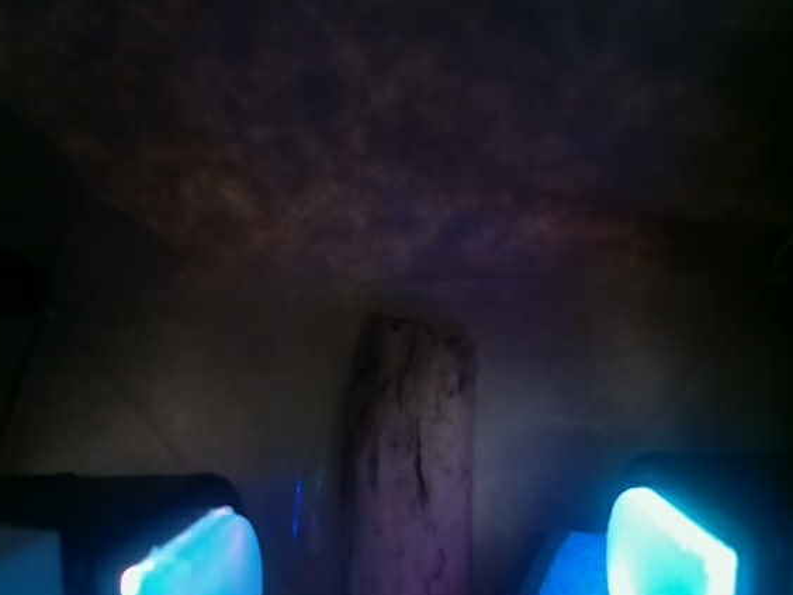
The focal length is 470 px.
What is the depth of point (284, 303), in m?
0.092
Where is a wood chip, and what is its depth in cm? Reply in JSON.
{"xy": [407, 490], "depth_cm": 7.3}
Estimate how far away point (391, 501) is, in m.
0.072
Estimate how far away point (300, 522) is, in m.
0.082
